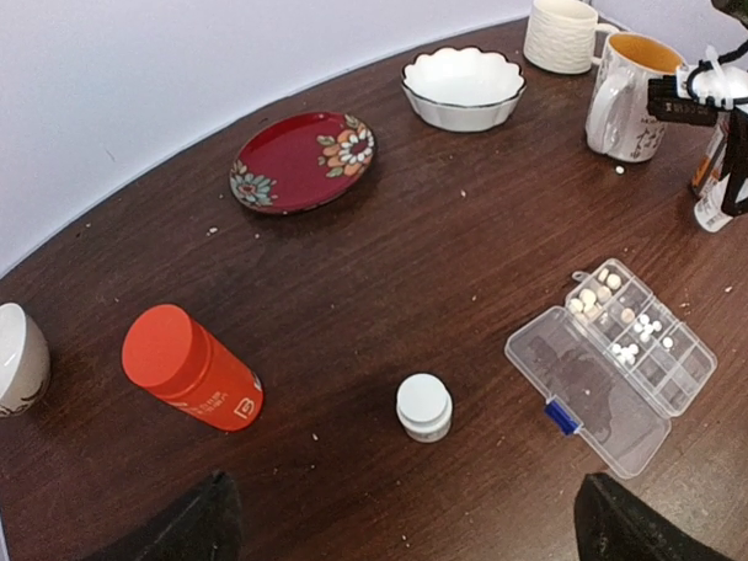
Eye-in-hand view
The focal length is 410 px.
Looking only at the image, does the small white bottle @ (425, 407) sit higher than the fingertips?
Yes.

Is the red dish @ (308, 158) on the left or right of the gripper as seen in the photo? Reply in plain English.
Compared with the jaws, the red dish is off to the left.

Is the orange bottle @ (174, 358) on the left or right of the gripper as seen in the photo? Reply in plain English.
Compared with the jaws, the orange bottle @ (174, 358) is off to the left.

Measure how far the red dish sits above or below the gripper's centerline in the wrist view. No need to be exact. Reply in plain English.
To line the gripper up with the red dish in its own frame, it must move 0.04 m up.

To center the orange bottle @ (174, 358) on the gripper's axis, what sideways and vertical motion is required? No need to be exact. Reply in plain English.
In gripper coordinates, pointing the fingers straight at the orange bottle @ (174, 358) calls for a shift of 0.13 m left and 0.03 m down.

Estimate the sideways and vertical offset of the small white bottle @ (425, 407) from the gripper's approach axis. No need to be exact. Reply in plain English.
The alignment correction needed for the small white bottle @ (425, 407) in the gripper frame is 0.01 m right and 0.07 m down.

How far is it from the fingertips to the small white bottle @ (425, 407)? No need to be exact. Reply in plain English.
Right now, the small white bottle @ (425, 407) is 0.13 m from the gripper tips.

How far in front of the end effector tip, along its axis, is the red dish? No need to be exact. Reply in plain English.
The axial distance from the jaws to the red dish is 0.37 m.

